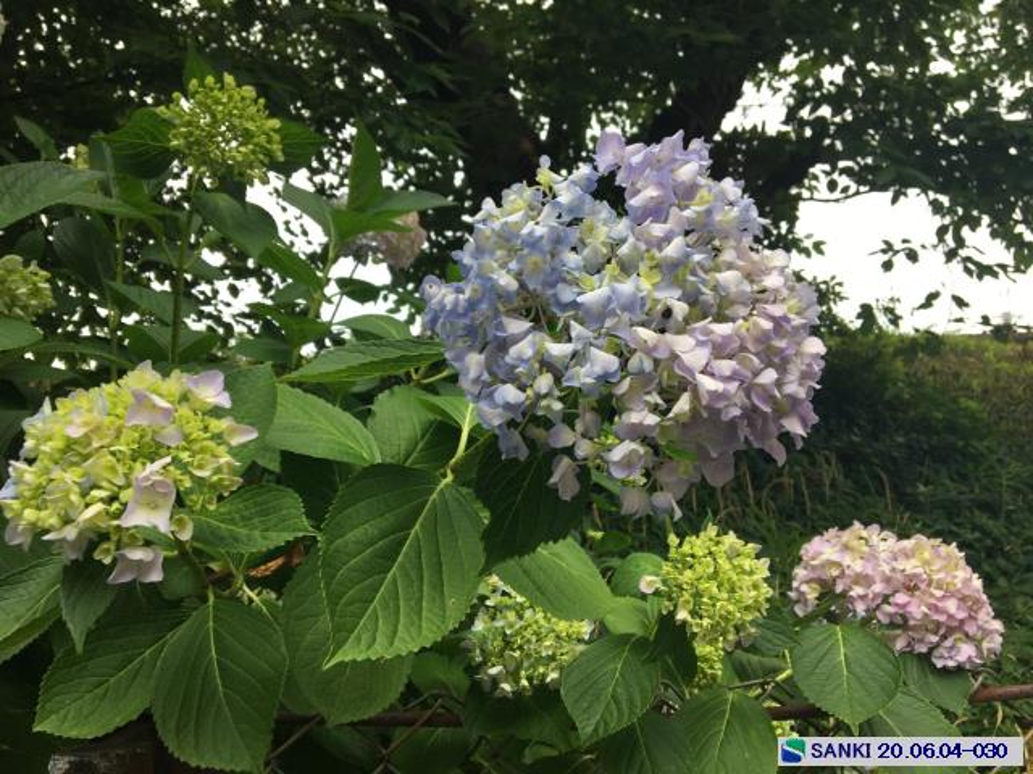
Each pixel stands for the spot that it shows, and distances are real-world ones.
point (620, 315) distance from point (449, 561): 6.1 inches.
farther of the green hydrangea leaf at (399, 561) and the pink hydrangea flower cluster at (903, 592): The pink hydrangea flower cluster.
the blue hydrangea flower cluster at (631, 323) depth (from camera): 30.6 inches.
camera-to-point (197, 500) distance: 30.6 inches.
viewer distance to point (449, 561): 31.5 inches.
Euclidean the green hydrangea leaf at (399, 561)–the pink hydrangea flower cluster at (903, 592): 17.9 inches.
camera-to-point (675, 184) distance: 32.1 inches.
camera-to-point (620, 315) distance: 30.2 inches.
